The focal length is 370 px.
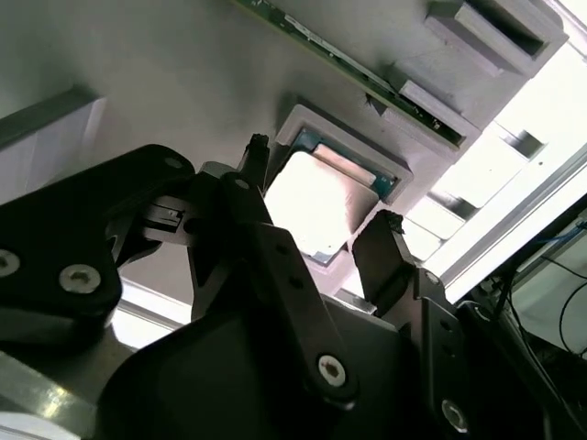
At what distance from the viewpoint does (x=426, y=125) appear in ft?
0.419

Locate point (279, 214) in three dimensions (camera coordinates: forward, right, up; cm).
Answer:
(16.0, -0.5, 0.1)

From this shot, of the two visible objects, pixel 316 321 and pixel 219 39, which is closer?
pixel 316 321

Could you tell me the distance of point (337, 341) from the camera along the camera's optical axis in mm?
71

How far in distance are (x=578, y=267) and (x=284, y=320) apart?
4.396 feet

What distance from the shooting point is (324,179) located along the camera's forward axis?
15.0 cm

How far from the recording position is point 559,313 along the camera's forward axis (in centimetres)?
120.1

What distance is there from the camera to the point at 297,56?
13.9 centimetres

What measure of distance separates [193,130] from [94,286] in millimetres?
105

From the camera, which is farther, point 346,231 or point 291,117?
point 346,231

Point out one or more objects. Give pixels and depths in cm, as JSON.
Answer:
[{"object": "cpu", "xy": [316, 206], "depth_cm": 15.7}]

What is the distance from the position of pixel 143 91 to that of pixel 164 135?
0.019 metres

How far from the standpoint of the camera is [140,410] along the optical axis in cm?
5.2

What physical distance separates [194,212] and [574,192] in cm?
17.9

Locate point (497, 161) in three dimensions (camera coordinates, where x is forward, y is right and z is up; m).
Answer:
(0.168, 0.096, 0.026)

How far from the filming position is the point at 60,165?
0.473 feet

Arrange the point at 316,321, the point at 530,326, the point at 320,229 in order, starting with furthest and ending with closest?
the point at 530,326 > the point at 320,229 > the point at 316,321

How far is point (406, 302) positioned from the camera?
10.7 centimetres
